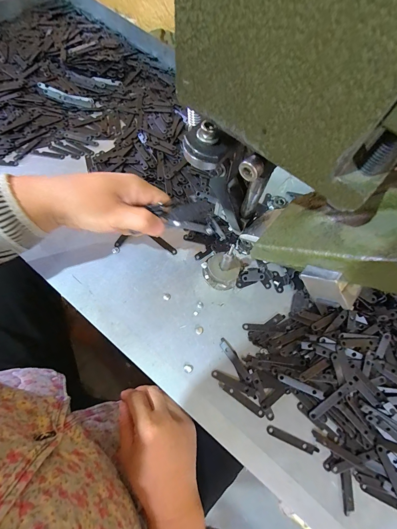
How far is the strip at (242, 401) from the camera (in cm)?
29.3
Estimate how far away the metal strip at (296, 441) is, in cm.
28.3
